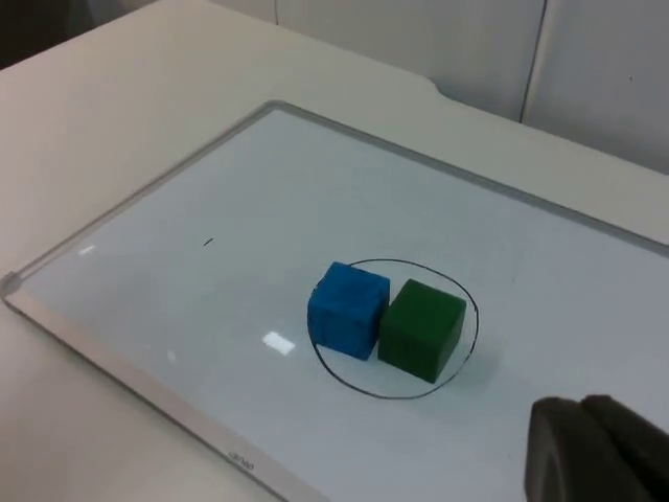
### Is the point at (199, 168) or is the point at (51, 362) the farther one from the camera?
The point at (199, 168).

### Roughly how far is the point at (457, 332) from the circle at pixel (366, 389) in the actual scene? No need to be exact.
~82 mm.

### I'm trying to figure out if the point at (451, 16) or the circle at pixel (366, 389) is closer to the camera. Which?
The circle at pixel (366, 389).

